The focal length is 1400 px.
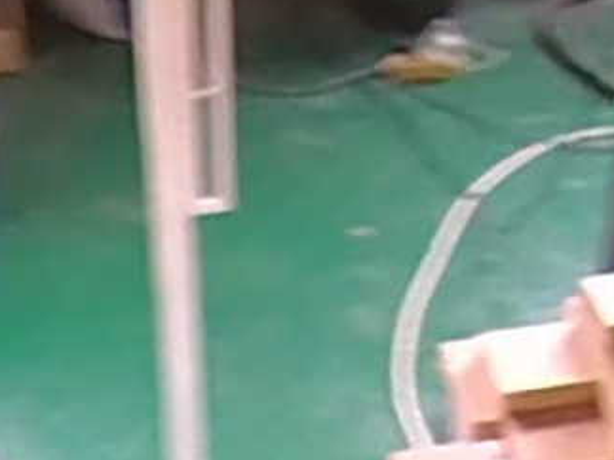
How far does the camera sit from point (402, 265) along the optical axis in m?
2.35

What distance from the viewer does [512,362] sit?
2.931 ft

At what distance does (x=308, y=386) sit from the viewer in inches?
84.17

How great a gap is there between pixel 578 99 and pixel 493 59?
281mm

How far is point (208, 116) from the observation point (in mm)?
1335

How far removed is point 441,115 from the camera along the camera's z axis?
9.581 feet

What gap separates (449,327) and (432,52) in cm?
79.1

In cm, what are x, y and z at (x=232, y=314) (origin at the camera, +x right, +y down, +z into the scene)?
(-11.2, 12.9, 217.1)

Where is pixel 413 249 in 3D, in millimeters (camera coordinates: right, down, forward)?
(181, 34, 2376)

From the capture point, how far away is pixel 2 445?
1.91 meters

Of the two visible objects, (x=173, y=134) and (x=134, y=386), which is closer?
(x=173, y=134)

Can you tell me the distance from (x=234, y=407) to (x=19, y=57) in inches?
37.80

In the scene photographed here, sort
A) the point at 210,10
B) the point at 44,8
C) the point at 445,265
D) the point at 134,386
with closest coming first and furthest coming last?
the point at 210,10 → the point at 134,386 → the point at 445,265 → the point at 44,8

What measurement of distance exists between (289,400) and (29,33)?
1055 mm

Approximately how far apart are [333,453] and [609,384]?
1267mm

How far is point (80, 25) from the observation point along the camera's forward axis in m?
2.74

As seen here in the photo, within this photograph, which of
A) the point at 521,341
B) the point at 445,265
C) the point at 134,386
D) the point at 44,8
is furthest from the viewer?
the point at 44,8

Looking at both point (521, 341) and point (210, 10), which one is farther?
point (210, 10)

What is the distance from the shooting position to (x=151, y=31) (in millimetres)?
1310

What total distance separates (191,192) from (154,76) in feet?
0.39

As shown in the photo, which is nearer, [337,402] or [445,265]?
[337,402]

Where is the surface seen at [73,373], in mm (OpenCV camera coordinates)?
(-342, 211, 2113)

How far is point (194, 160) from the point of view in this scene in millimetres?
1357
